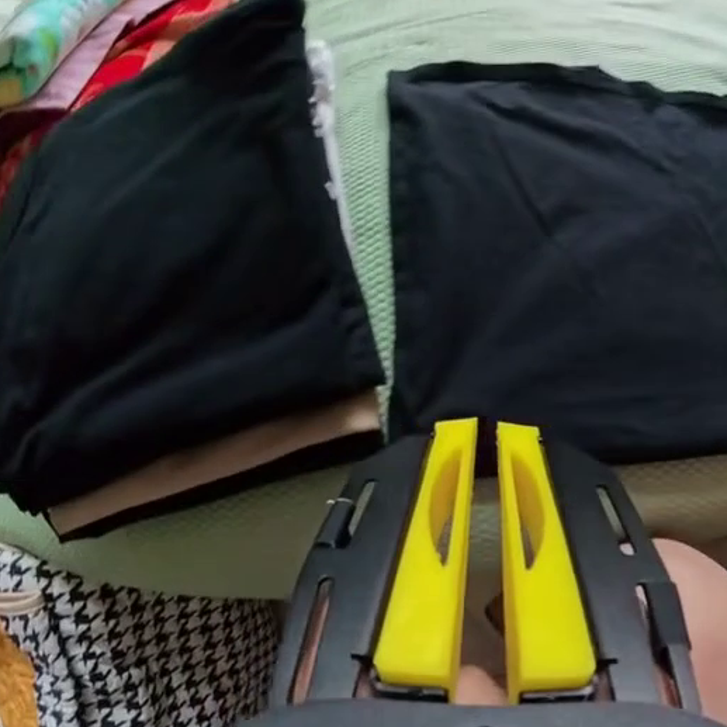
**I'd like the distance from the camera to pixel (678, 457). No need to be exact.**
24 cm

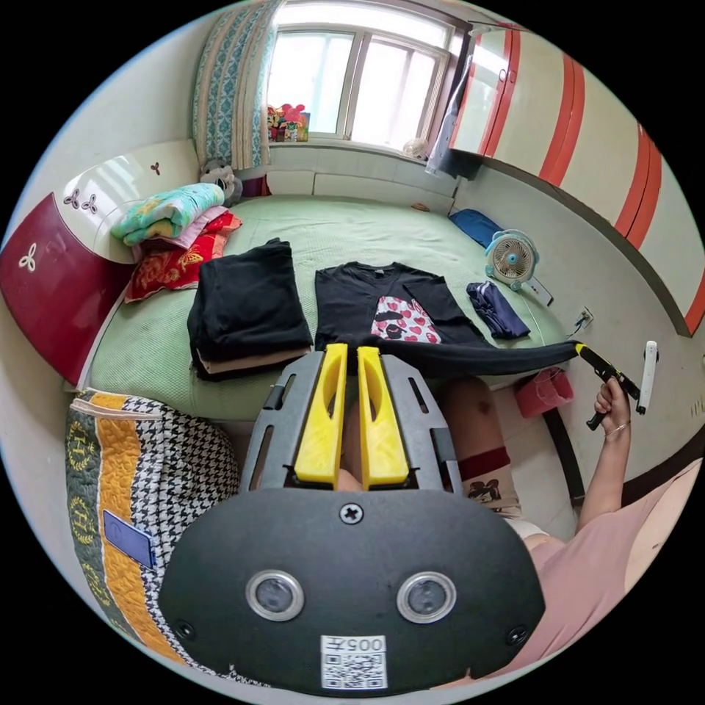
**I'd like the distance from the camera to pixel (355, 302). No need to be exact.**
77 cm

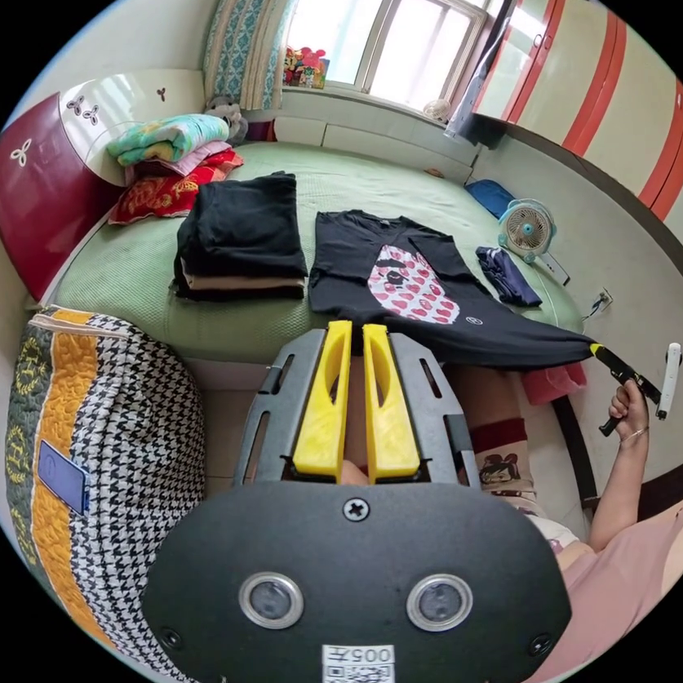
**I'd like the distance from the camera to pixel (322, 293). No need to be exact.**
63 cm

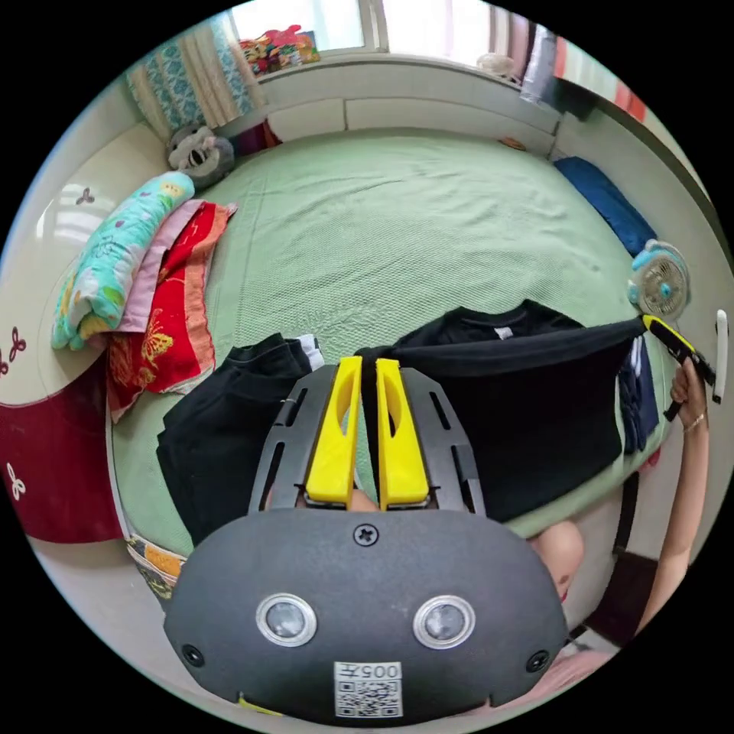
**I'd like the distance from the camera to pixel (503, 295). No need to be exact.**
45 cm

